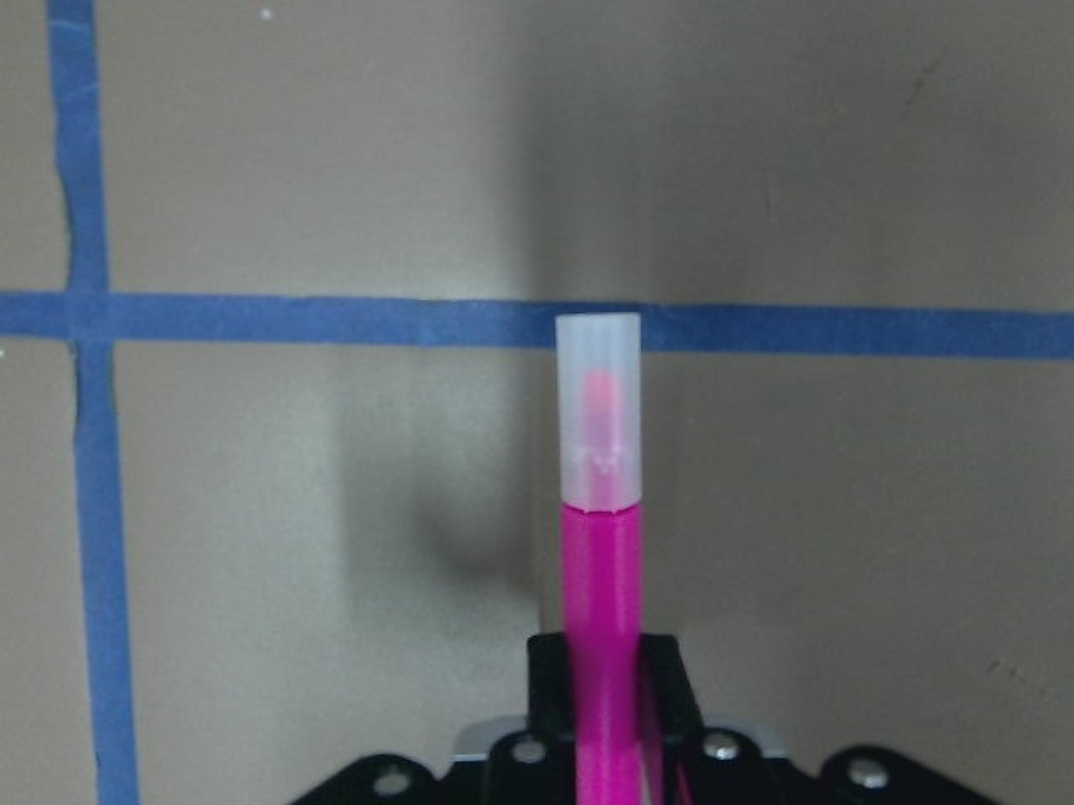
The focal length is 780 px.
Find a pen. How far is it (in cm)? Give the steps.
Pixel: (598, 344)
Edges: (562, 560), (639, 558)
Size in the image = √((639 − 562)² + (560 − 558)²) = 77 px
Actual size ≈ 1.5 cm
Distance = focal length × actual size ÷ size in the image = 780 × 1.5 ÷ 77 = 15.2 cm
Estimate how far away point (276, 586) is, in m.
0.19
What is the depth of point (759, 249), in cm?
17.3
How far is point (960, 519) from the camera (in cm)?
17.9
